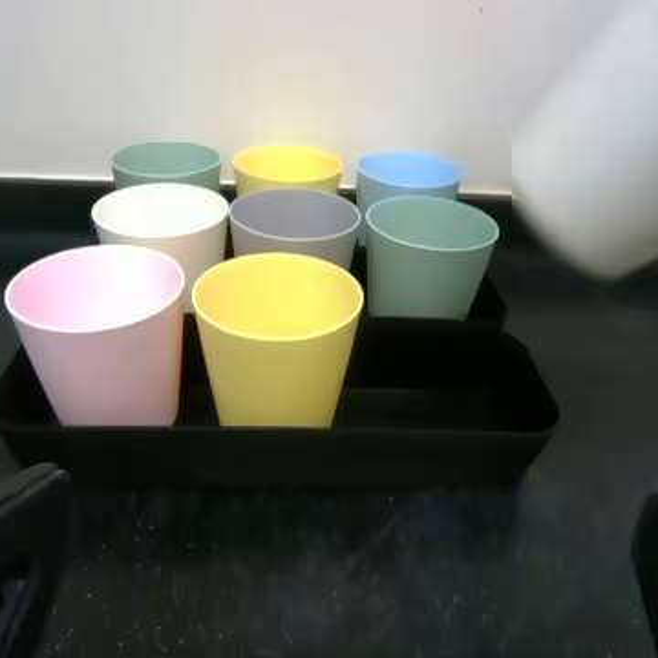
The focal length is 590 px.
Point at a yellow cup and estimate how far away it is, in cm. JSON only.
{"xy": [276, 300], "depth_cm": 29.4}
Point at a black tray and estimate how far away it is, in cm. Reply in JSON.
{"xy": [448, 413], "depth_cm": 33.9}
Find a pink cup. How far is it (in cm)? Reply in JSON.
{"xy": [94, 298], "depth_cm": 29.0}
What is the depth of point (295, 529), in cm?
26.8
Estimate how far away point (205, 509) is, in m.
0.27
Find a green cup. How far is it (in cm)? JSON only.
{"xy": [448, 262], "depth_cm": 32.9}
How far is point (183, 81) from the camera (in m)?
0.45
